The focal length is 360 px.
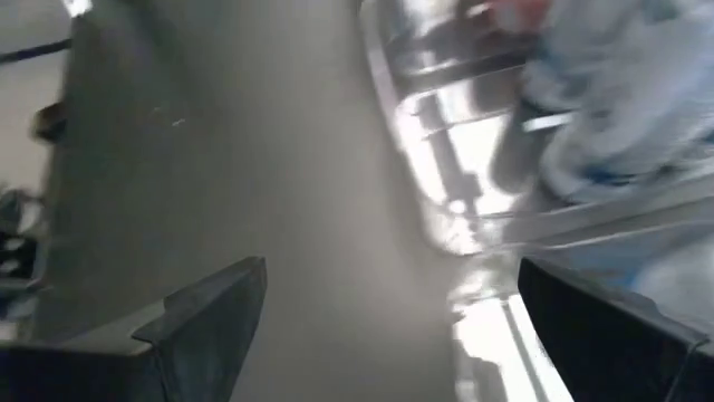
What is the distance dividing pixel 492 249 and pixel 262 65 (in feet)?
0.888

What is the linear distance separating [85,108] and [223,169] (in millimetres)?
180

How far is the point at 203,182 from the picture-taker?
1.015ft

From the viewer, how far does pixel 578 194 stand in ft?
0.842

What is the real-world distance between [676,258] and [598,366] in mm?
227

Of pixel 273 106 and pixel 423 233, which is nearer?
pixel 423 233

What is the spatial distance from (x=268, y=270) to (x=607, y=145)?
0.236 m

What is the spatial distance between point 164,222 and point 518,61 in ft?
1.089

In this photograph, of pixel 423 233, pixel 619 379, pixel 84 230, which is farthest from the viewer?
pixel 84 230

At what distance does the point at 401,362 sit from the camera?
0.772 ft

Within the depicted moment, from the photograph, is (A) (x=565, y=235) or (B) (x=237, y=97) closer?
(A) (x=565, y=235)

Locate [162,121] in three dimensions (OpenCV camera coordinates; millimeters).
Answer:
(-186, -80, 342)

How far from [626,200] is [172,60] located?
0.427 m

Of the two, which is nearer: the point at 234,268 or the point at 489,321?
the point at 234,268

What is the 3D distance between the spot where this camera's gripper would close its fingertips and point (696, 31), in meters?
0.151

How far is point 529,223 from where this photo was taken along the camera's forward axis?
25.8 cm

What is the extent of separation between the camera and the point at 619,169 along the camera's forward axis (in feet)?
0.731

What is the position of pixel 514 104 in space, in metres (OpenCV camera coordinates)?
(0.130, -0.083, 0.298)

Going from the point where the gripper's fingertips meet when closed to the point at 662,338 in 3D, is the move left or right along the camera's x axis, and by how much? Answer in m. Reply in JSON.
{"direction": "right", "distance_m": 0.042}

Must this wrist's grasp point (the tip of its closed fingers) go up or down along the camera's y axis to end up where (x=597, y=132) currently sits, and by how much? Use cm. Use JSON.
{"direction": "up", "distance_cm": 6.0}

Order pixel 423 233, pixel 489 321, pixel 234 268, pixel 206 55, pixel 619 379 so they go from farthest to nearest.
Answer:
pixel 206 55 > pixel 423 233 > pixel 489 321 > pixel 234 268 > pixel 619 379

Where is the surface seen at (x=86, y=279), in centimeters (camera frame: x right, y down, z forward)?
(-21.9, 6.0, 28.9)

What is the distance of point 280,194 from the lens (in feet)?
0.967

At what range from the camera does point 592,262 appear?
24.2 cm

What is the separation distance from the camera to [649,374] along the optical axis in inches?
2.51

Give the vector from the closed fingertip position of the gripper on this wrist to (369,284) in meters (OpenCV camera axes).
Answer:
(-0.002, 0.038, 0.148)

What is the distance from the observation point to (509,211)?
26.4 centimetres
